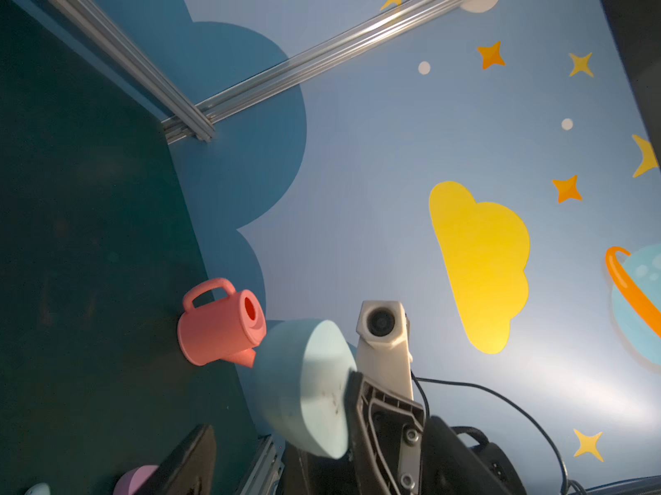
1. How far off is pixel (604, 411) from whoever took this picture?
That's 536 mm.
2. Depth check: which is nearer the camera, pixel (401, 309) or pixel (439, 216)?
That's pixel (401, 309).
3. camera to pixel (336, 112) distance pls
The depth is 595 mm.
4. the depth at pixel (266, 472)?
Its depth is about 501 mm.
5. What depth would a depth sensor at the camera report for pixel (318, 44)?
I'd estimate 582 mm.
